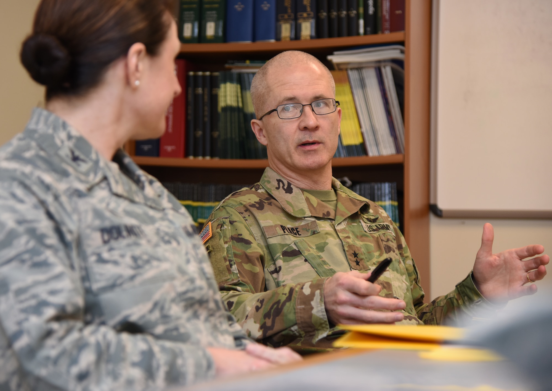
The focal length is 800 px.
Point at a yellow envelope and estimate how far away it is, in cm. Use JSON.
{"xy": [409, 331], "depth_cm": 141.5}
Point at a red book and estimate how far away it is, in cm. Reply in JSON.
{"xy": [175, 119], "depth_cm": 260.9}
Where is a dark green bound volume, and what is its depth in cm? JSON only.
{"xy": [214, 115], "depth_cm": 260.6}
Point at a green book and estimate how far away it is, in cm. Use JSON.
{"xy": [222, 116], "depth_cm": 258.8}
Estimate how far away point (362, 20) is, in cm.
246.4
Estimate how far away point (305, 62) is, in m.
2.213
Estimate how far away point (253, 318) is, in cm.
182.5
